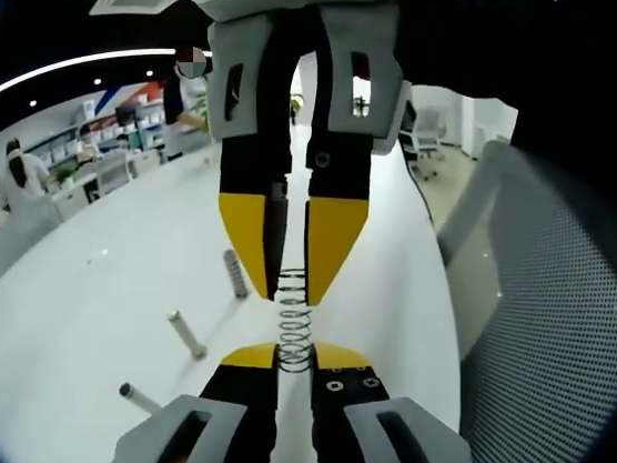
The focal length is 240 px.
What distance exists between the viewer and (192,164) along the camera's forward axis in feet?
2.980

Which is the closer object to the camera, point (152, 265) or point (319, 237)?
point (319, 237)

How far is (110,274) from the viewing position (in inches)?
11.20

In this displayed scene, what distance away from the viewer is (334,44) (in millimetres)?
69

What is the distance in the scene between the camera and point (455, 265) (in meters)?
0.280

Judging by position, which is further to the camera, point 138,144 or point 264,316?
point 138,144

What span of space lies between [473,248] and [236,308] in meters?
0.297

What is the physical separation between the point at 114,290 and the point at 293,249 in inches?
11.02

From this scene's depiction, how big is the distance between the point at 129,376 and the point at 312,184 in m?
0.242

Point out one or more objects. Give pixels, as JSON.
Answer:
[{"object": "spring", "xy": [294, 318]}, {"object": "mesh office chair", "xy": [569, 325]}]

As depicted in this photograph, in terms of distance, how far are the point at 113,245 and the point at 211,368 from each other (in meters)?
0.389

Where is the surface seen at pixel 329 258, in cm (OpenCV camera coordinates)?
(0.8, 1.0, 8.6)

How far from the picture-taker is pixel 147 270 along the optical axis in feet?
0.961

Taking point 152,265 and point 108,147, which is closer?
point 152,265

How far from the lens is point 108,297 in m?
0.239

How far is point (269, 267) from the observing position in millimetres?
96

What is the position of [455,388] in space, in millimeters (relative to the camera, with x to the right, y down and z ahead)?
(121, 126, 131)

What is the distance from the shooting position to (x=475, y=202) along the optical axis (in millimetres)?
258
